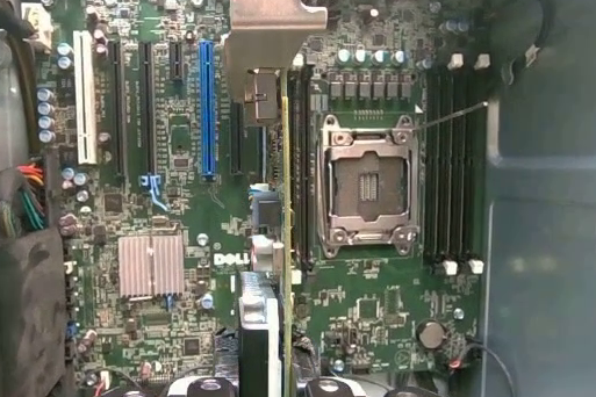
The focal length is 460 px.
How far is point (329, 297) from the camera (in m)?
0.340
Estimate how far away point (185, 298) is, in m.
0.329
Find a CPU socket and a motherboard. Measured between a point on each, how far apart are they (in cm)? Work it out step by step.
CPU socket: at (368, 165), depth ≈ 33.1 cm
Motherboard: at (164, 185), depth ≈ 32.1 cm
Offset across the image ≈ 14.7 cm
Depth offset = 33.1 - 32.1 = 1.0 cm
Distance = sqrt(offset across the image^2 + depth offset^2) = sqrt(14.7^2 + 1.0^2) = 14.7 cm
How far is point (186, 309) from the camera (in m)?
0.330
